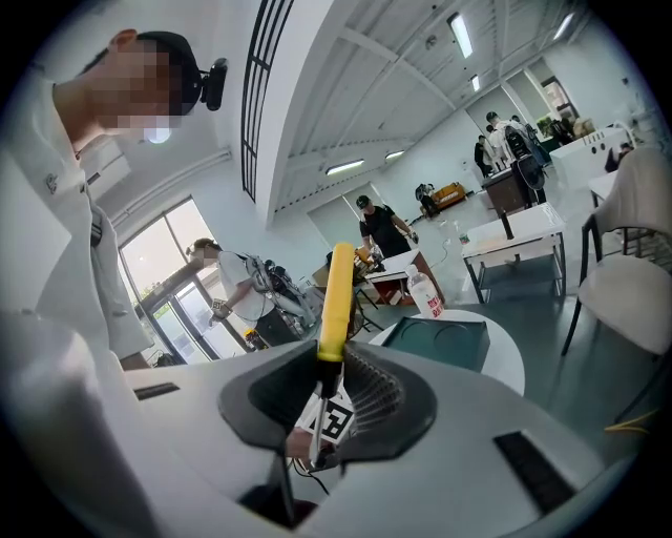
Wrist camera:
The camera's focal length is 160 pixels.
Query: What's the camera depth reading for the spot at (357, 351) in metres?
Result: 0.09m, roughly.
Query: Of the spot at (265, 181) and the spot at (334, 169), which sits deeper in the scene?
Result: The spot at (334, 169) lies farther out.
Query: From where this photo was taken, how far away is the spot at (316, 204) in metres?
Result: Depth: 4.55m.
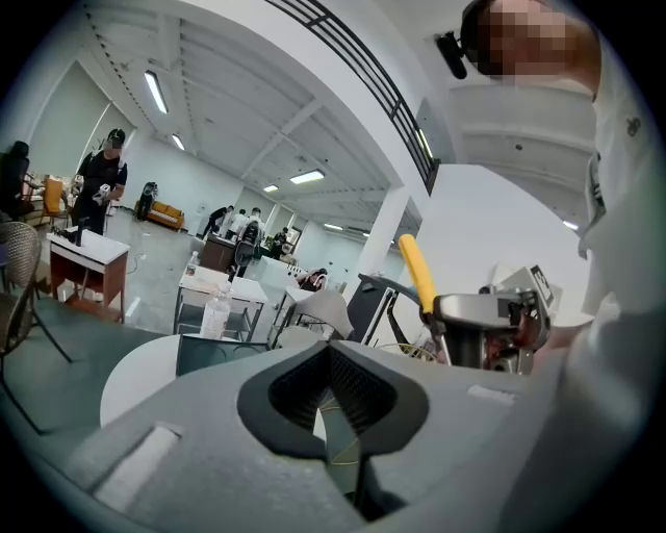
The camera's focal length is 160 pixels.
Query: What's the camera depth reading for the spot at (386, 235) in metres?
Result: 2.01m, roughly.
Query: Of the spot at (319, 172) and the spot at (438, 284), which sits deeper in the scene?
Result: The spot at (319, 172) lies farther out.
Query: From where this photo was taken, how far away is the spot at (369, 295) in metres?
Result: Depth: 1.35m.
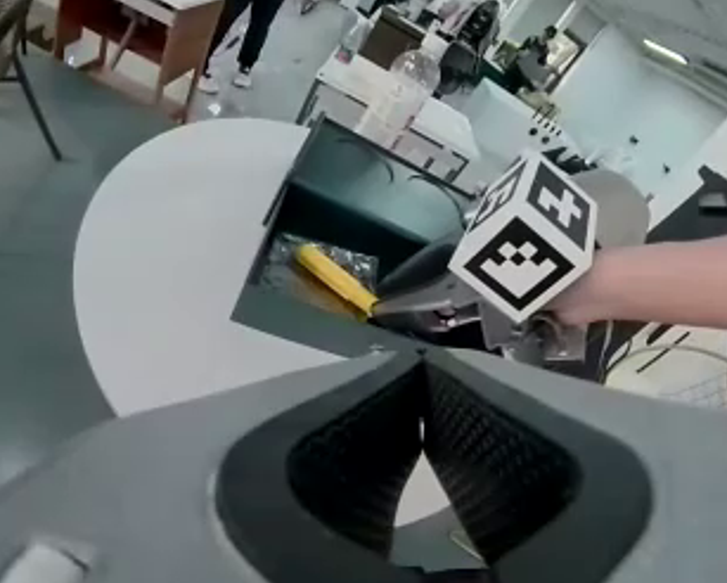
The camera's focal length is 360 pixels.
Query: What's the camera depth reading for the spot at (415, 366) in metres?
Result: 0.11m, roughly.
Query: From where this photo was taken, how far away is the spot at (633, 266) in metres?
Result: Depth: 0.21m.
